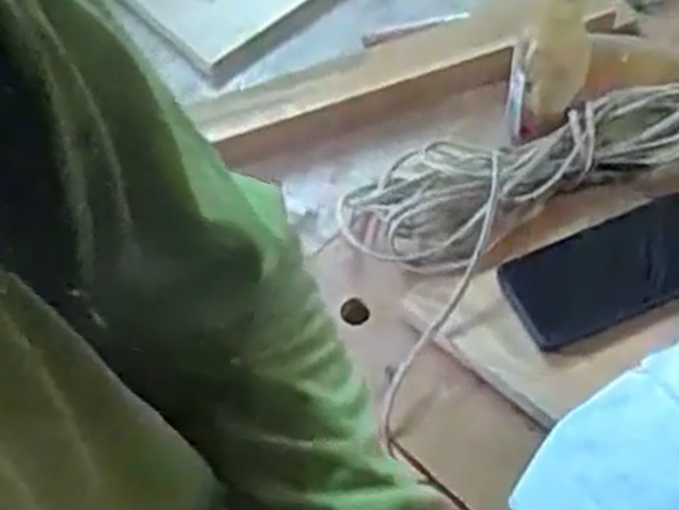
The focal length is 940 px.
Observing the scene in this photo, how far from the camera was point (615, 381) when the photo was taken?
2.083 ft

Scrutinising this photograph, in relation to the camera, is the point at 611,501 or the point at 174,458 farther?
the point at 611,501

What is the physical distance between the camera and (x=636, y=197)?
71.5 centimetres

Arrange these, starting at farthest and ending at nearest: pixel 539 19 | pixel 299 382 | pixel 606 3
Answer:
1. pixel 606 3
2. pixel 539 19
3. pixel 299 382

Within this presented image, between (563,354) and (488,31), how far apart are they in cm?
30.1

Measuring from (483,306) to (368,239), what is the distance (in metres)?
0.104

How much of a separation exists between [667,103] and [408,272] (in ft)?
0.773

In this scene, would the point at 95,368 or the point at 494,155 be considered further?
the point at 494,155

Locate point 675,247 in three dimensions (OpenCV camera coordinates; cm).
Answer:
(24.6, -0.6, 68.5)

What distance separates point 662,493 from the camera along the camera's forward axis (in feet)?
1.966

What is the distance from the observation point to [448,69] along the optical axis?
2.590ft

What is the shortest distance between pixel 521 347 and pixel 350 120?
0.233 metres

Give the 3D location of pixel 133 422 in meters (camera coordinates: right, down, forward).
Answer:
(-0.064, 0.052, 0.294)

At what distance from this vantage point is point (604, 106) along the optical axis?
0.712 metres

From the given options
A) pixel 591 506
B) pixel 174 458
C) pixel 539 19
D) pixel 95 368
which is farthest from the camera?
pixel 539 19

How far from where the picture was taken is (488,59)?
0.789 m

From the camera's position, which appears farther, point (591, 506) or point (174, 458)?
point (591, 506)

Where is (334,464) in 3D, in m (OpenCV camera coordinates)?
(-0.002, 0.078, 0.351)

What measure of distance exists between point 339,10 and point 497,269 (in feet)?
1.087

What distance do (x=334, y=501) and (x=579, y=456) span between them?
12.58 inches

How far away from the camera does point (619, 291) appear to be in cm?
66.7

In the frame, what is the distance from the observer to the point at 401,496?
1.115ft

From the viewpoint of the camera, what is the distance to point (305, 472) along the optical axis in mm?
343
